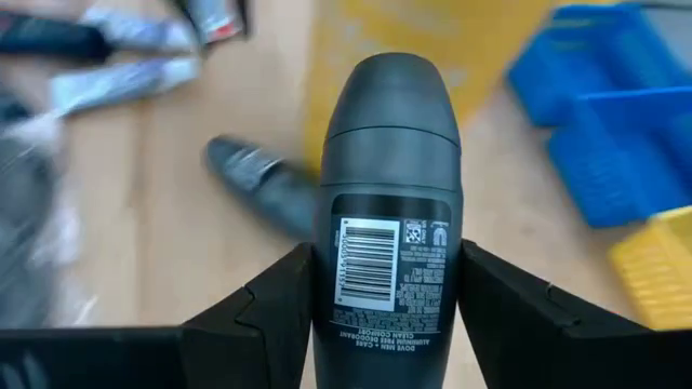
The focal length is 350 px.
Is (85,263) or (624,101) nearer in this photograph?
(85,263)

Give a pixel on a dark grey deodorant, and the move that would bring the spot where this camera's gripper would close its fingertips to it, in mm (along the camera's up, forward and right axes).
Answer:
(386, 205), offset (16, -24, -1)

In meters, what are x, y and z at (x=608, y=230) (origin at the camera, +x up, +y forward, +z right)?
(-0.031, 0.310, 0.232)

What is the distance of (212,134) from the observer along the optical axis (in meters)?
0.275

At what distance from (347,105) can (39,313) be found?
0.220 meters

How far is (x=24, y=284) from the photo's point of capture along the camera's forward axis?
0.198 m

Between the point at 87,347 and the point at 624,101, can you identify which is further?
the point at 624,101

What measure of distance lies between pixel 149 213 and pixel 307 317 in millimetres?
196

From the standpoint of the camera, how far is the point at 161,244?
231 mm

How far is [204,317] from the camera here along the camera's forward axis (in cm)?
6.2

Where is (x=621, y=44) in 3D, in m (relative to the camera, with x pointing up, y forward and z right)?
(0.163, 0.373, 0.294)

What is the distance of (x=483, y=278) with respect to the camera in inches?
3.25

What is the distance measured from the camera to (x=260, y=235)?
0.810ft

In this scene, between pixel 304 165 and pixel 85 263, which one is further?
pixel 304 165

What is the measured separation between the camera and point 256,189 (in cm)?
22.5

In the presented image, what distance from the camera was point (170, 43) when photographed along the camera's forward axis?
0.945ft

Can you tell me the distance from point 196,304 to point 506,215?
247 millimetres

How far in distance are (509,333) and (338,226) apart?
45 mm
